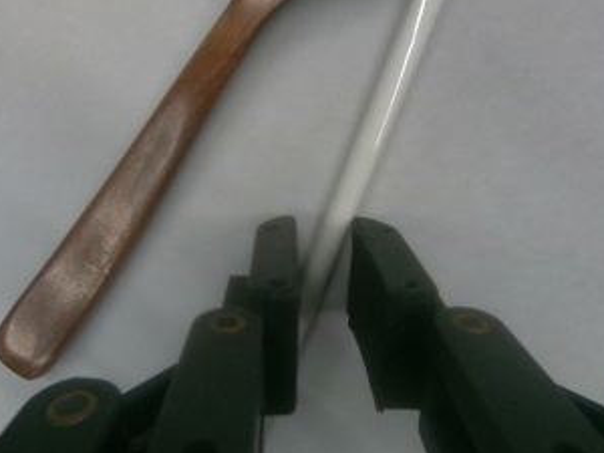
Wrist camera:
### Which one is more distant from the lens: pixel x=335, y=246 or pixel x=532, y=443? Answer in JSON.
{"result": "pixel x=335, y=246"}

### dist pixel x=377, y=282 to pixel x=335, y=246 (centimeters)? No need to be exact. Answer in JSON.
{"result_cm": 2}

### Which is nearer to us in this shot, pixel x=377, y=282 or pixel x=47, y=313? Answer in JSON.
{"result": "pixel x=377, y=282"}

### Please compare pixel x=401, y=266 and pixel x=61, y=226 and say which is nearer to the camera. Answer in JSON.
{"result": "pixel x=401, y=266"}

